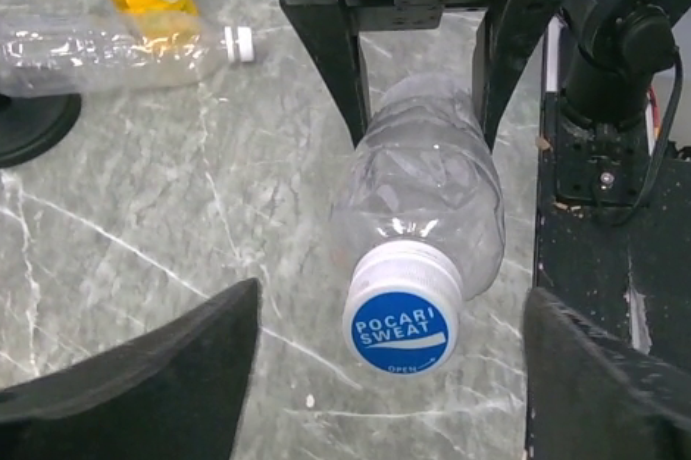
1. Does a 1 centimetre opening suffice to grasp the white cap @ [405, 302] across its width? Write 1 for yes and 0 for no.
0
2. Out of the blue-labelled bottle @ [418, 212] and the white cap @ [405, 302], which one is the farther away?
blue-labelled bottle
